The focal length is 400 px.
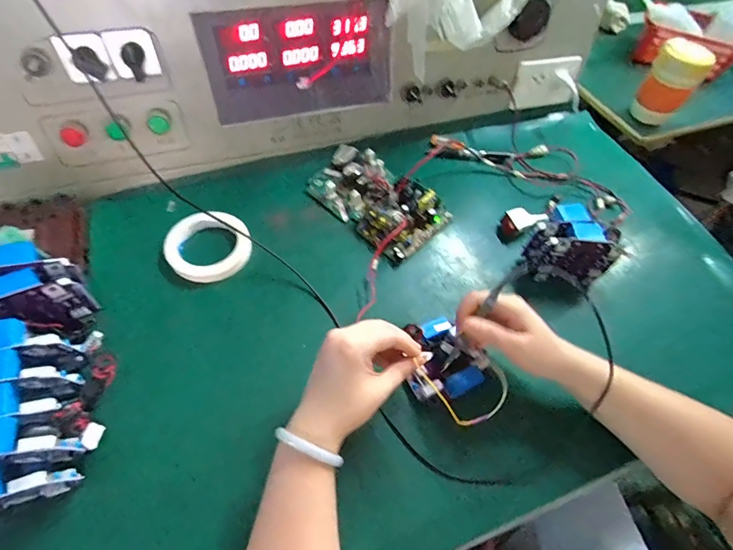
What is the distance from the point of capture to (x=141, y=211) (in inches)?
21.90

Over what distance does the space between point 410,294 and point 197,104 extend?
0.38 m

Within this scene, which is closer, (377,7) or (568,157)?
(377,7)

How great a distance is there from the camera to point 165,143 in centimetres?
54.4

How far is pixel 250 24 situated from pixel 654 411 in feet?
2.04

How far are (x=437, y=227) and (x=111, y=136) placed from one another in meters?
0.45

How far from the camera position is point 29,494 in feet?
1.03

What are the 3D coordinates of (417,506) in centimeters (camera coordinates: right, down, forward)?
(5.1, 23.1, 39.3)

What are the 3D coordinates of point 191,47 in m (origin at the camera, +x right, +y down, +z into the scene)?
(-0.213, -0.276, 0.483)

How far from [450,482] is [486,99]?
0.57m

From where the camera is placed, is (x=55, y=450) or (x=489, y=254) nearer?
(x=55, y=450)

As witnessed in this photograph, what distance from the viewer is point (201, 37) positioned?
482 mm

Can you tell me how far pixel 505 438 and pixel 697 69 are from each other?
2.467 feet

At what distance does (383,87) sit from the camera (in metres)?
0.59

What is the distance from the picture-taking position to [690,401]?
0.39m

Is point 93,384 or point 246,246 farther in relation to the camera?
point 246,246

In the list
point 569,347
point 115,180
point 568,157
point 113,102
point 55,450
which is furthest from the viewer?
point 568,157

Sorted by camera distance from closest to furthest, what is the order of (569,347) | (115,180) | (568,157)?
(569,347) → (115,180) → (568,157)

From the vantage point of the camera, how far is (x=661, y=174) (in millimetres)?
1337

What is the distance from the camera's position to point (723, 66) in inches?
33.99

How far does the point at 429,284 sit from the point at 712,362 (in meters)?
0.40

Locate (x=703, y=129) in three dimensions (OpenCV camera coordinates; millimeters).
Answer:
(730, -316, 858)

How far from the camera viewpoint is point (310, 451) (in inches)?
12.67
